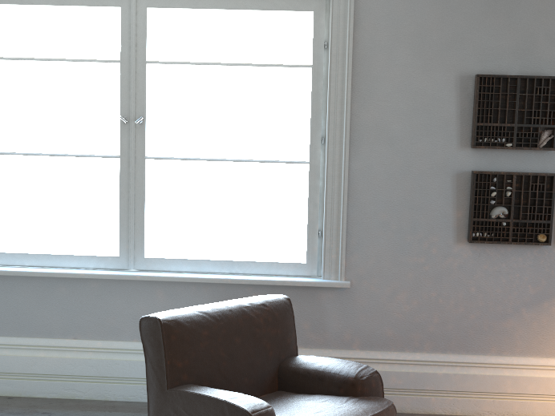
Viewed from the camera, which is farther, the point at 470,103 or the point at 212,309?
the point at 470,103

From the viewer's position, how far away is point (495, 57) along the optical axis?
4015 millimetres

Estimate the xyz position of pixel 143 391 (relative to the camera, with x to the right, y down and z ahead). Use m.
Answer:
(-0.80, 1.10, 4.27)

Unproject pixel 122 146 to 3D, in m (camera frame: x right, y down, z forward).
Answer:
(-0.92, -0.36, 4.26)

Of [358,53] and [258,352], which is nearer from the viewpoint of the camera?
[258,352]

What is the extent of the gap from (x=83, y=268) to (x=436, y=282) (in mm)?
2116

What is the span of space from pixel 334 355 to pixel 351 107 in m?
1.46

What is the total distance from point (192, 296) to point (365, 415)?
166 cm

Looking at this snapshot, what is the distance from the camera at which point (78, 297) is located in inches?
170

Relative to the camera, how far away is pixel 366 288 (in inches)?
164

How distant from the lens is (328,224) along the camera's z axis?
4.14 meters

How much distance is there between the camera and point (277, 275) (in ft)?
14.0

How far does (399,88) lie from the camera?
160 inches

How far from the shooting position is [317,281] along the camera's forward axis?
13.5ft

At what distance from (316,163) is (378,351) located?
3.83 ft

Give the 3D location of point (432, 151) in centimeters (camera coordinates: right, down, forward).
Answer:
(90, -33, 408)

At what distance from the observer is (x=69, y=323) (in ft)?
14.2

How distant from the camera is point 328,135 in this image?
13.5 feet

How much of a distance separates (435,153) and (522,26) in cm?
87

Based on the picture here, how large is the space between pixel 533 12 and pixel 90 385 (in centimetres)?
338

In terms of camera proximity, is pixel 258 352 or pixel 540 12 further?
pixel 540 12
